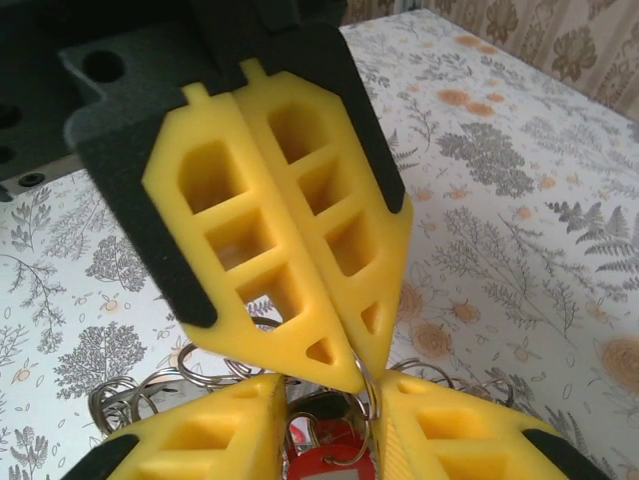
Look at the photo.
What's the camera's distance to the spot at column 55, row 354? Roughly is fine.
Around 29 cm.
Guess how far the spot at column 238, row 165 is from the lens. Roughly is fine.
Depth: 7 cm.
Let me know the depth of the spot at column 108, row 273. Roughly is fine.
It's 34 cm away.
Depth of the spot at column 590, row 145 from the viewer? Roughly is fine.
That's 44 cm.
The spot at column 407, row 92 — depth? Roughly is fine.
That's 52 cm.
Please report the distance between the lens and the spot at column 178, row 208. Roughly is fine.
Close to 6 cm.
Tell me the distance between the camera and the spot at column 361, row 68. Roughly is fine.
Depth: 57 cm.
